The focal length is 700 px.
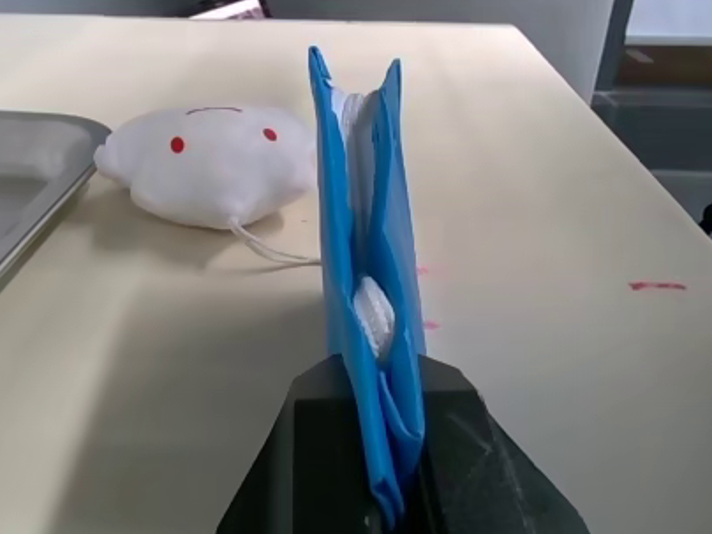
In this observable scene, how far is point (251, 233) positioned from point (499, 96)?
25.5 centimetres

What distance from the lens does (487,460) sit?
0.067 m

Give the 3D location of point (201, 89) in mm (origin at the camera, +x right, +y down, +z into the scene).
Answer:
(-103, -118, 460)

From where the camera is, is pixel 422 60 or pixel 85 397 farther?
pixel 422 60

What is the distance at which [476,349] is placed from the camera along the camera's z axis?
224 millimetres

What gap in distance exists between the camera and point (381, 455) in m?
0.066

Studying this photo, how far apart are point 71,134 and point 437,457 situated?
11.50 inches

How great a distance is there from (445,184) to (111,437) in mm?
211

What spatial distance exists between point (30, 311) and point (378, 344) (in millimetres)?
192

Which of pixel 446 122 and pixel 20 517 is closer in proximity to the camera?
pixel 20 517

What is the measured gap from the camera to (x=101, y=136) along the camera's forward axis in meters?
0.308

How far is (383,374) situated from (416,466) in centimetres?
1.1

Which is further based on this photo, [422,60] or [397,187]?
[422,60]

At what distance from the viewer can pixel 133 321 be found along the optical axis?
227mm

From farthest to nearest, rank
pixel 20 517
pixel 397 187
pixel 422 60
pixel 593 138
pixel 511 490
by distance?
pixel 422 60, pixel 593 138, pixel 20 517, pixel 397 187, pixel 511 490

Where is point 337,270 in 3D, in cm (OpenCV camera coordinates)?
(-0.2, 0.0, 8.6)

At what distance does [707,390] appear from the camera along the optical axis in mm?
211

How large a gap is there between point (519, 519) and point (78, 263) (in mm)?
233

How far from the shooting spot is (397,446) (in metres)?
0.068

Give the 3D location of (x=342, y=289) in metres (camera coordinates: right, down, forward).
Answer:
(-0.002, 0.003, 0.082)

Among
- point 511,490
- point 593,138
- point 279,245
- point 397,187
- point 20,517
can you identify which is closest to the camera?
point 511,490

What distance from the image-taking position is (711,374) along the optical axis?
0.716 feet

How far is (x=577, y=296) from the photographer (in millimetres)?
255
